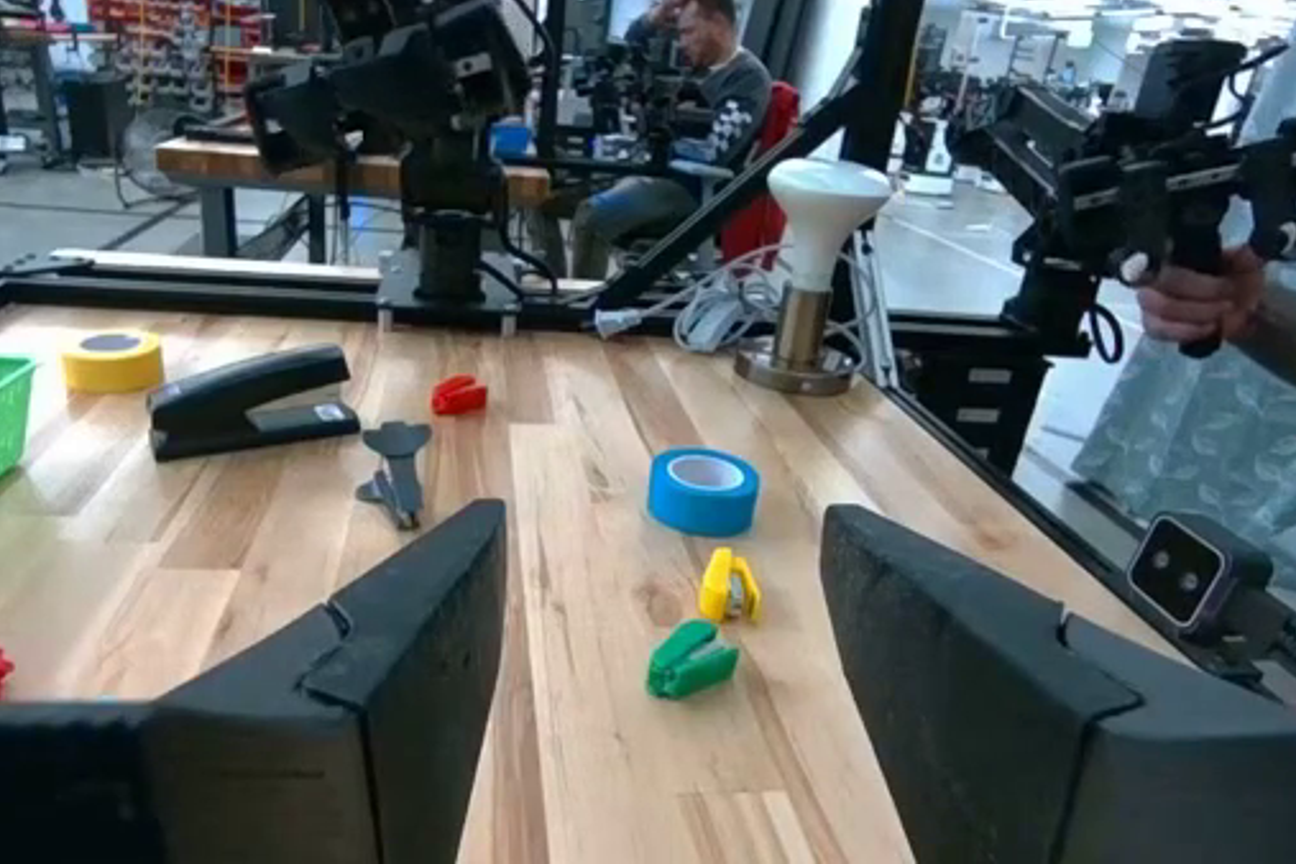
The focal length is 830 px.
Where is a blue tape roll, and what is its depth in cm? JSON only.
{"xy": [704, 481], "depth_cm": 47.5}
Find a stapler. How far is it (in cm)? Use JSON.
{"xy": [205, 417], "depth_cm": 47.7}
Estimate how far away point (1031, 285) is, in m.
0.917
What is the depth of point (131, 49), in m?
3.645
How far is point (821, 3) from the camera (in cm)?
299.7
